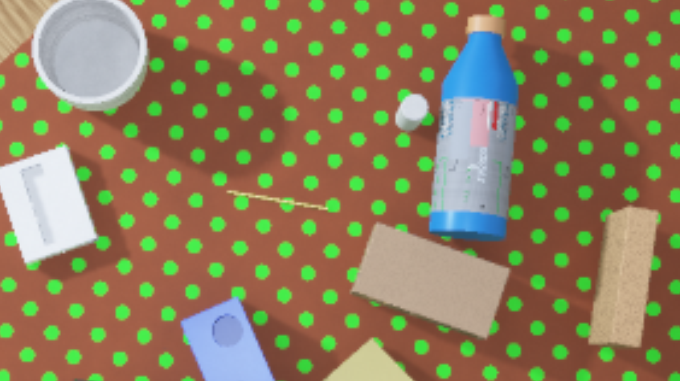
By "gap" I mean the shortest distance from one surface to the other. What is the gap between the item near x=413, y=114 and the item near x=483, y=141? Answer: 0.5 in
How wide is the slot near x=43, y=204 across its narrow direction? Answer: 0.7 in
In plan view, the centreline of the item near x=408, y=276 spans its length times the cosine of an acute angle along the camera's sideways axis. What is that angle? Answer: 19°
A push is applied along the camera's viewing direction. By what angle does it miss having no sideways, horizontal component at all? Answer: 9°
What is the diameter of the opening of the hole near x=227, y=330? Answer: 1.0 in
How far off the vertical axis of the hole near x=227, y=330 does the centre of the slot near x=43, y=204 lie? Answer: 7.1 in
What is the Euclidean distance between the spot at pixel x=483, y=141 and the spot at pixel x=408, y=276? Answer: 4.7 in
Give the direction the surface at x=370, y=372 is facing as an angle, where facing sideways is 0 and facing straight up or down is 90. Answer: 53°
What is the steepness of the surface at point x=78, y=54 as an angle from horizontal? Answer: 0°
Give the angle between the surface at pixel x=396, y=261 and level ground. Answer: 0°
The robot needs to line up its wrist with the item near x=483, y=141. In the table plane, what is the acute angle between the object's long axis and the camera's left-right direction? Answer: 84°
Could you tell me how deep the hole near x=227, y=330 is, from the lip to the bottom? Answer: 0.9 in
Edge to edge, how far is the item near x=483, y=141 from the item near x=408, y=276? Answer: 0.3 in
